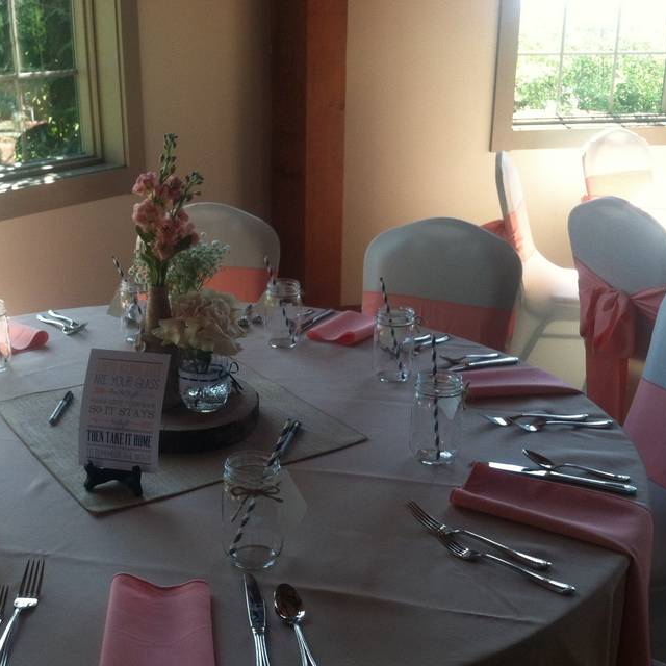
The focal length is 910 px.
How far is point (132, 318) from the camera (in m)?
1.98
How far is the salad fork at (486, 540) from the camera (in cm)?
124.1
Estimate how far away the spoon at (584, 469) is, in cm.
143.3
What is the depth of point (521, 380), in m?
1.74
